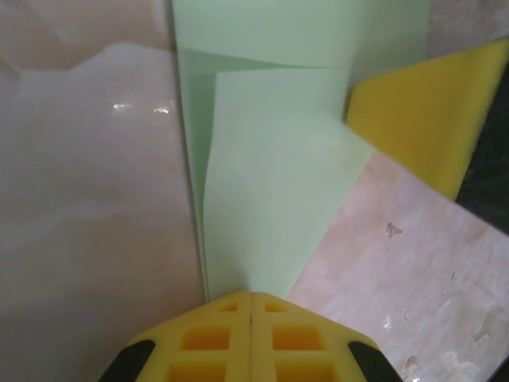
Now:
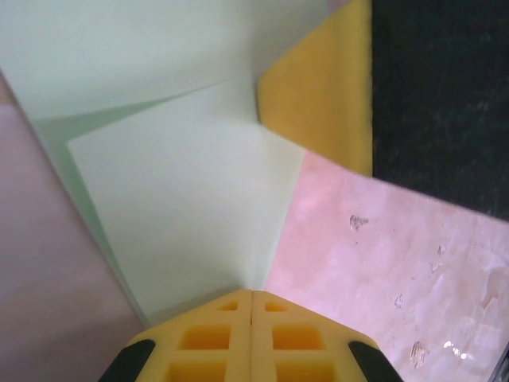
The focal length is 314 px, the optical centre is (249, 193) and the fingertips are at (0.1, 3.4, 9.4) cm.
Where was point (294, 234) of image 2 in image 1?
[340, 226]
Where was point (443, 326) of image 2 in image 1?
[437, 348]
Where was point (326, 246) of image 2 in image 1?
[362, 245]
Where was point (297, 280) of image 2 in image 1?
[330, 271]
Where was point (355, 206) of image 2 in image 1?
[395, 214]
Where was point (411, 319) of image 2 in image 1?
[413, 334]
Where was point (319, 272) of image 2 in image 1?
[350, 268]
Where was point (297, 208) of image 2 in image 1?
[349, 202]
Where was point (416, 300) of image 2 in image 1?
[421, 317]
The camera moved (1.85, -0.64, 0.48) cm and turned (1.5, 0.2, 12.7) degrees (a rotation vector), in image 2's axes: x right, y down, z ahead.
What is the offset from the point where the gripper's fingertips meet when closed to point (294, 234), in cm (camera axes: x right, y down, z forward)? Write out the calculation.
Same point in image 1: (340, 226)
Lens distortion: small
Without the rotation = (340, 226) rotated by (-1.5, -0.2, -12.7) degrees = (345, 213)
Disparity in x = 345 - 294 = 51 px
Pixels from centre = 345 - 249 = 96 px
Depth = (focal length * move right - pixels from centre * move ahead) / disparity = (314 * 1.85 - 96 * 0.48) / 51 = (580.9 - 46.08) / 51 = 534.82 / 51 = 10.5 cm
Right of the camera = (x - centre x) * depth / focal length = (294 - 249) * 10.5 / 314 = 1.5 cm
Down from the camera = (y - centre y) * depth / focal length = (234 - 193) * 10.5 / 314 = 1.4 cm
From the fingertips = (right, down, depth) - fingertips = (1.5, 1.4, 10.5) - (0.1, 3.4, 9.4) = (1.4, -2.0, 1.1) cm
Between the fingers? no
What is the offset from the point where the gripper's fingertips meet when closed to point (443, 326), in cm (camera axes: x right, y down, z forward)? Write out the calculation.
Same point in image 1: (437, 348)
Lens distortion: small
Without the rotation = (437, 348) rotated by (-1.5, -0.2, -12.7) degrees = (468, 312)
Disparity in x = 468 - 443 = 25 px
Pixels from centre = 468 - 249 = 219 px
Depth = (focal length * move right - pixels from centre * move ahead) / disparity = (314 * 1.85 - 219 * 0.48) / 25 = (580.9 - 105.12) / 25 = 475.78 / 25 = 19.0 cm
Right of the camera ~ 11.9 cm
Down from the camera ~ 8.2 cm
From the fingertips = (right, down, depth) - fingertips = (11.9, 8.2, 19.0) - (0.1, 3.4, 9.4) = (11.8, 4.8, 9.6) cm
Between the fingers? no
